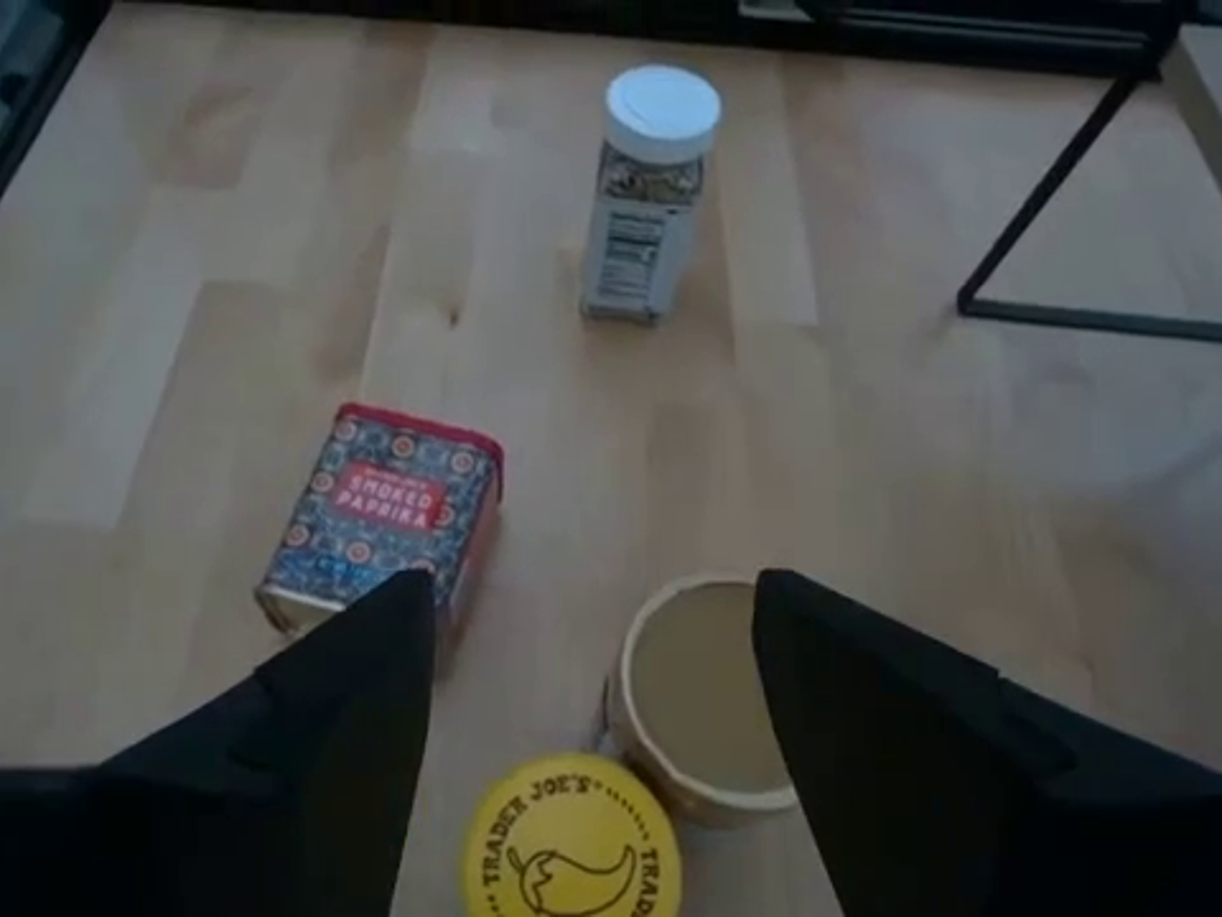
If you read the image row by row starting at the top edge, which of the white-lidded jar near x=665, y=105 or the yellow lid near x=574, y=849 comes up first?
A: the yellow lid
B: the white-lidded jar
B
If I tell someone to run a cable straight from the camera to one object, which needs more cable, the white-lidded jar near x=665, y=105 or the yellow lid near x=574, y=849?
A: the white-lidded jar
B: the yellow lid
A
